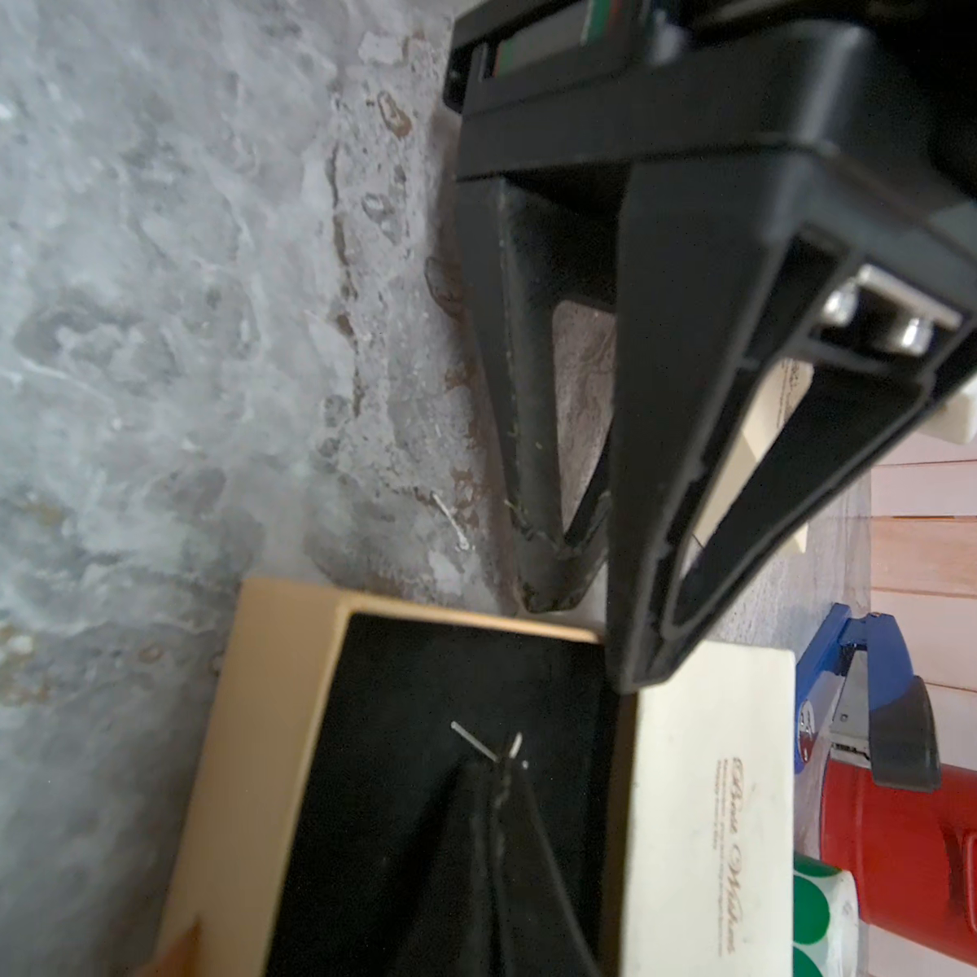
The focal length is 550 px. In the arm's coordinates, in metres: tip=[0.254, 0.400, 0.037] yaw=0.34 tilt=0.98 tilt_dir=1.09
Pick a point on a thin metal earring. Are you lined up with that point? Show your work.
Thin metal earring: at (473, 740)
Where the gripper would land if it went straight down: (419, 763)
Gap right in the image ≈ -0.004 m
Gap up in the image ≈ 0.008 m
Image right, in the arm's axes = (cos(yaw), sin(yaw)) = (cos(0.34), sin(0.34)) = (0.943, 0.333)
Image up, in the arm's axes = (-sin(yaw), cos(yaw)) = (-0.333, 0.943)
Move = gap right · image right + gap up · image up = -0.004 · (0.943, 0.333) + 0.008 · (-0.333, 0.943) = (-0.006, 0.006) m
Goal = tip + move = (0.254, 0.400) + (-0.006, 0.006) = (0.248, 0.406) m
Length of the move = √((-0.006)² + 0.006²) = 0.008 m
Lined up (within 0.02 m)? 0.008 < 0.02, so yes
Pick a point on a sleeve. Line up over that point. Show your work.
Sleeve: at (699, 762)
Where the gripper would land if it went straight down: (419, 763)
Gap right in the image ≈ 0.052 m
Gap up in the image ≈ -0.005 m
Image right, in the arm's axes = (cos(yaw), sin(yaw)) = (cos(0.34), sin(0.34)) = (0.943, 0.333)
Image up, in the arm's axes = (-sin(yaw), cos(yaw)) = (-0.333, 0.943)
Move = gap right · image right + gap up · image up = 0.052 · (0.943, 0.333) + (-0.005) · (-0.333, 0.943) = (0.051, 0.013) m
Goal = tip + move = (0.254, 0.400) + (0.051, 0.013) = (0.305, 0.413) m
Length of the move = √(0.051² + 0.013²) = 0.053 m
Already lined up (within 0.02 m)? 0.053 ≥ 0.02, so no
